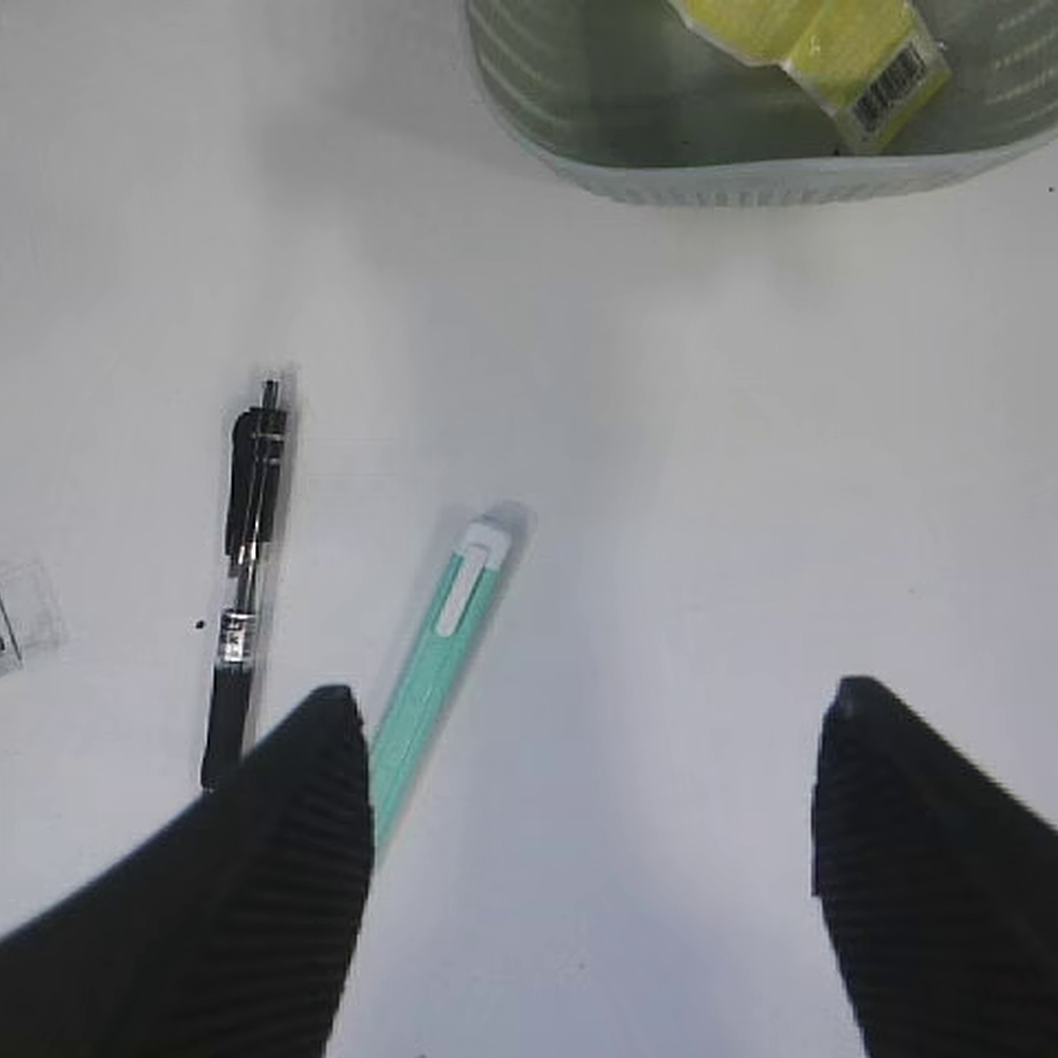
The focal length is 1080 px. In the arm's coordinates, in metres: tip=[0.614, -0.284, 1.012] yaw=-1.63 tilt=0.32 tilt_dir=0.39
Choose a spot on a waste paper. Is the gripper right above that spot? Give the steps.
Waste paper: at (823, 45)
Spot straight below the gripper: (670, 472)
Gap right in the image ≈ 0.042 m
Gap up in the image ≈ 0.122 m
Image right, in the arm's axes = (cos(yaw), sin(yaw)) = (cos(-1.63), sin(-1.63)) = (-0.059, -0.998)
Image up, in the arm's axes = (-sin(yaw), cos(yaw)) = (0.998, -0.059)
Move = gap right × image right + gap up × image up = 0.042 × (-0.059, -0.998) + 0.122 × (0.998, -0.059) = (0.119, -0.049) m
Target = tip + move = (0.614, -0.284) + (0.119, -0.049) = (0.733, -0.333) m
Distance to move = √(0.119² + (-0.049)²) = 0.129 m
Lined up (within 0.02 m)? 0.129 ≥ 0.02, so no
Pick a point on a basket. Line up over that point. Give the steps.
Basket: at (768, 166)
Spot straight below the gripper: (670, 472)
Gap right in the image ≈ 0.024 m
Gap up in the image ≈ 0.078 m
Image right, in the arm's axes = (cos(yaw), sin(yaw)) = (cos(-1.63), sin(-1.63)) = (-0.059, -0.998)
Image up, in the arm's axes = (-sin(yaw), cos(yaw)) = (0.998, -0.059)
Move = gap right × image right + gap up × image up = 0.024 × (-0.059, -0.998) + 0.078 × (0.998, -0.059) = (0.076, -0.029) m
Target = tip + move = (0.614, -0.284) + (0.076, -0.029) = (0.690, -0.313) m
Distance to move = √(0.076² + (-0.029)²) = 0.081 m
Lined up to begin with (within 0.02 m)? 0.081 ≥ 0.02, so no
